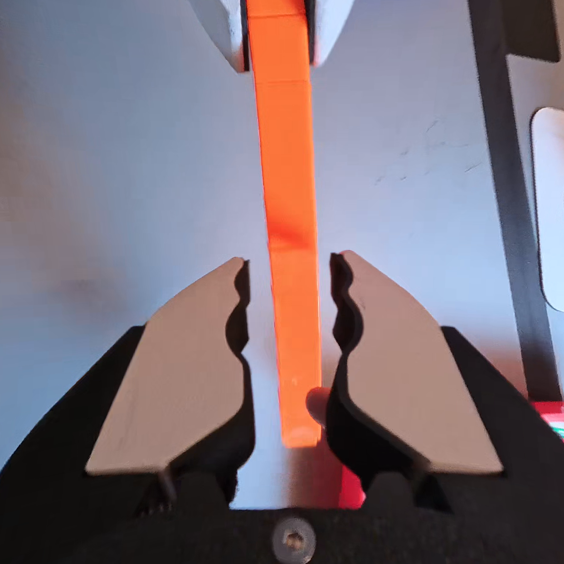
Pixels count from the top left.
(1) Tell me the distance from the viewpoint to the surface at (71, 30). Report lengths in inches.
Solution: 9.9 inches.
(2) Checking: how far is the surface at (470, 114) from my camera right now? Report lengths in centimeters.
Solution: 36.5 centimeters.
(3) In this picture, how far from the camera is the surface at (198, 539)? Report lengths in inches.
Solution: 2.0 inches.
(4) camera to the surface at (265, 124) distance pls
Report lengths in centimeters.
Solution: 13.0 centimeters.
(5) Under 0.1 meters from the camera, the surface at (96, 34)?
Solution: No.
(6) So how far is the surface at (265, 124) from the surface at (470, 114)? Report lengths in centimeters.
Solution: 32.6 centimeters.
